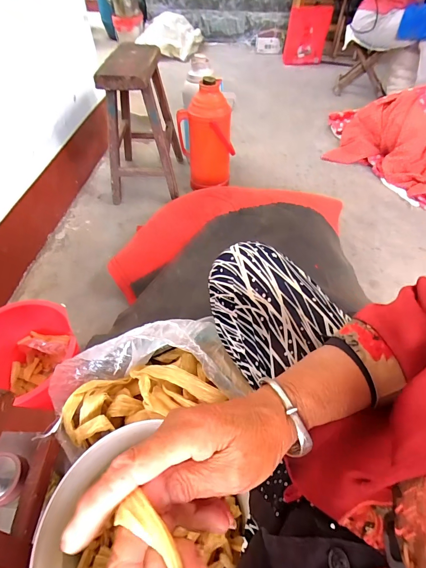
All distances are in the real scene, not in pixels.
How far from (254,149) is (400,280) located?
90.4 cm

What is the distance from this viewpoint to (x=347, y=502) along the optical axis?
0.202m

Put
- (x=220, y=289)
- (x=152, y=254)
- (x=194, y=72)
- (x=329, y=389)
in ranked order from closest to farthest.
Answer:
(x=329, y=389), (x=220, y=289), (x=152, y=254), (x=194, y=72)

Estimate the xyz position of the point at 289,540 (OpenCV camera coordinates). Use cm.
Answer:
(5.3, 17.8, 21.2)

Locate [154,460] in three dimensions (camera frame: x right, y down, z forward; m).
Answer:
(-0.032, 0.097, 0.168)

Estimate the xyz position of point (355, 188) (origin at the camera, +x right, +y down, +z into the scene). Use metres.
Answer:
(0.575, -0.386, 1.230)

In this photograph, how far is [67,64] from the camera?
115.8 cm

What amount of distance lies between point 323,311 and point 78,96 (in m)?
1.276

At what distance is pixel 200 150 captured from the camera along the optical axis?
46.22 inches

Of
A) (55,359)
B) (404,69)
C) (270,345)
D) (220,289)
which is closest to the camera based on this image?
(270,345)

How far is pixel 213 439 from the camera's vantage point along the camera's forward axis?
0.184 meters

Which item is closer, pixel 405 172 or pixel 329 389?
pixel 329 389

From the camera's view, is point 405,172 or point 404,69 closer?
point 405,172

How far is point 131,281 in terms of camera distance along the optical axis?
0.881 m

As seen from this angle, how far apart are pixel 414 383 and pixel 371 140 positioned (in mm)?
1516

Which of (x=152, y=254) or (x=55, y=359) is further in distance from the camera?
(x=152, y=254)

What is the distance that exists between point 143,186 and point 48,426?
93.2 centimetres

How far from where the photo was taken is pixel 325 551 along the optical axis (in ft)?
0.636

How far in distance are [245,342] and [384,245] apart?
0.840 meters

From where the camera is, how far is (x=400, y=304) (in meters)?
0.285

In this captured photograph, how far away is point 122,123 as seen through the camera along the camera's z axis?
4.089 feet

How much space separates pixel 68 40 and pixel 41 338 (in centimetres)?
113.9

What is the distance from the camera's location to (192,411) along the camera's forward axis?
19.4cm
